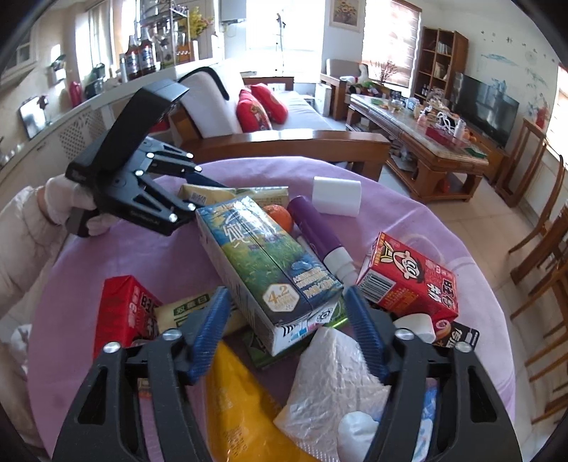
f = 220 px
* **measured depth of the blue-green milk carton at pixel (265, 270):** 12.8 centimetres
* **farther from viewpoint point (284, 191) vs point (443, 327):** point (284, 191)
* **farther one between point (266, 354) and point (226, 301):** point (266, 354)
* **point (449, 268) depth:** 20.9 centimetres
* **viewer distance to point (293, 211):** 23.3 centimetres
